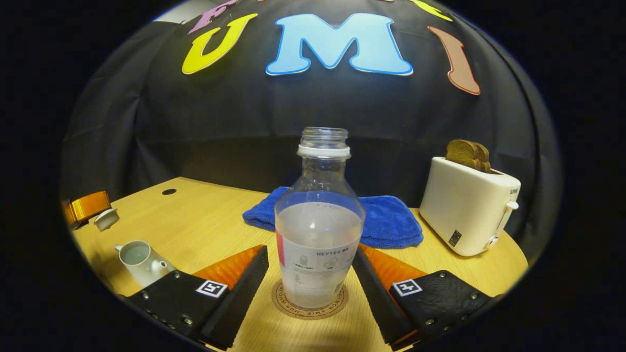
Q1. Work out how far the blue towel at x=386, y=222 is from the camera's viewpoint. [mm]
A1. 285mm

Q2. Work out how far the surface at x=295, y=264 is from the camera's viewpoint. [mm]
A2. 92mm

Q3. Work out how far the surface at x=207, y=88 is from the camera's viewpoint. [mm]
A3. 373mm

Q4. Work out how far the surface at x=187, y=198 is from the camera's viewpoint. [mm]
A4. 384mm

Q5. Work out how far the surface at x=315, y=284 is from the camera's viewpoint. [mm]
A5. 95mm

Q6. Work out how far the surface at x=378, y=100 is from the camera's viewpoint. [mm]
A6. 310mm

